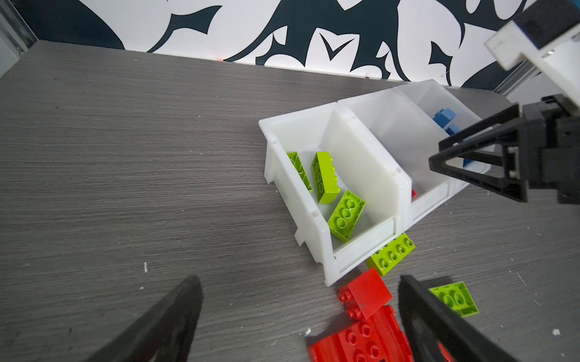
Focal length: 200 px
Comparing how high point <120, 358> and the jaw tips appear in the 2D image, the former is lower.
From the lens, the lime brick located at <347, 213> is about 28 cm away.
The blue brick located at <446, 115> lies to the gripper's right.
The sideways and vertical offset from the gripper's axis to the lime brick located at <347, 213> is 7 cm to the right and 8 cm down.
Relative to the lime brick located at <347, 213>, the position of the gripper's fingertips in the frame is lower.
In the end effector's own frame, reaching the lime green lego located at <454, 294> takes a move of 19 cm to the right, 14 cm down and 9 cm forward.
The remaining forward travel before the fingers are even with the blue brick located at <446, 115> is 30 cm.
